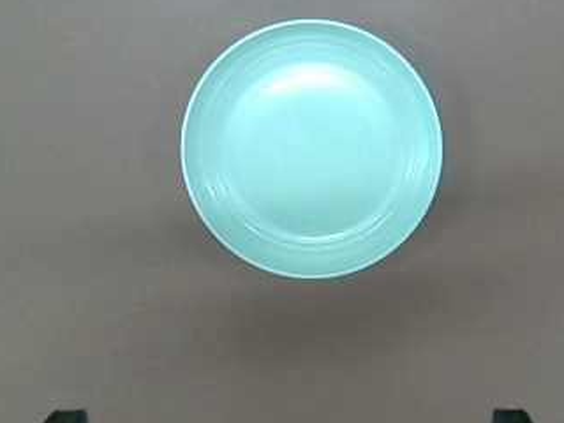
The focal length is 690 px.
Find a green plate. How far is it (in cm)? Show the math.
Location: (312, 140)
Endpoints: (182, 148), (441, 148)
Apparent size = 441 − 182 = 259 px
Actual size ≈ 19.6 cm
Distance from the camera = focal length × actual size ÷ apparent size = 690 × 19.6 ÷ 259 = 52.2 cm
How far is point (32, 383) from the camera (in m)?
0.562
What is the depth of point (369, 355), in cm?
56.5
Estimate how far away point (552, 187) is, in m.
0.550
